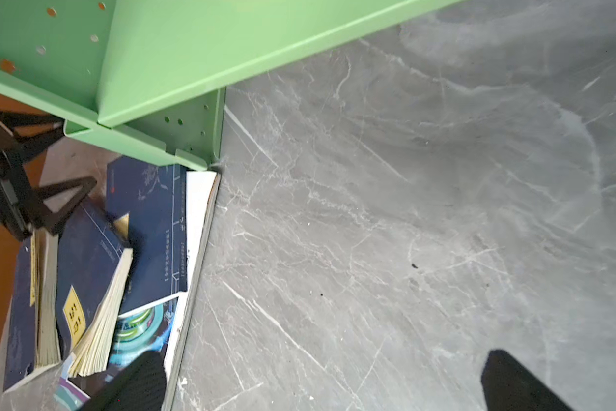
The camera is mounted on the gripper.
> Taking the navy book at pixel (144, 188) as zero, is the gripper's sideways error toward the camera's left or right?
right
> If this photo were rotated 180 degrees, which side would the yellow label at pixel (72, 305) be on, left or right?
right
